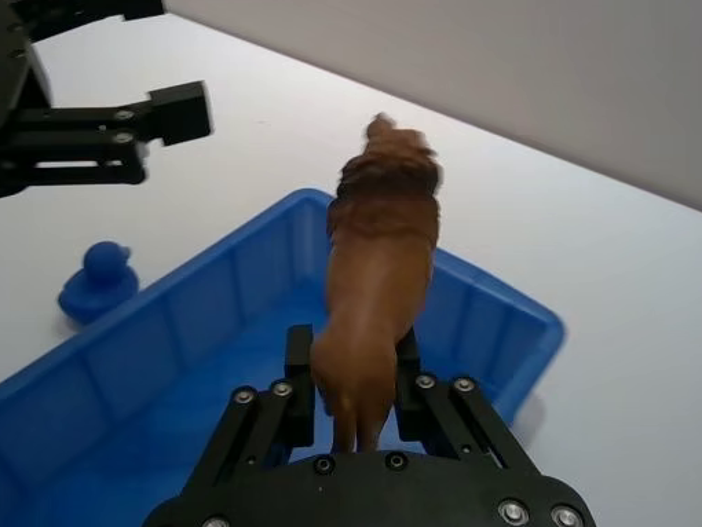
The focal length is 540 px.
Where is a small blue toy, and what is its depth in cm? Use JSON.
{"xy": [106, 282], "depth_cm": 34.3}
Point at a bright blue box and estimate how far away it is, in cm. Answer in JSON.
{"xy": [94, 435], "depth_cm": 27.4}
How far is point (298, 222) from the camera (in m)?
0.346
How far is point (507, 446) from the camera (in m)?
0.122
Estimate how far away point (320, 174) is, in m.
0.483
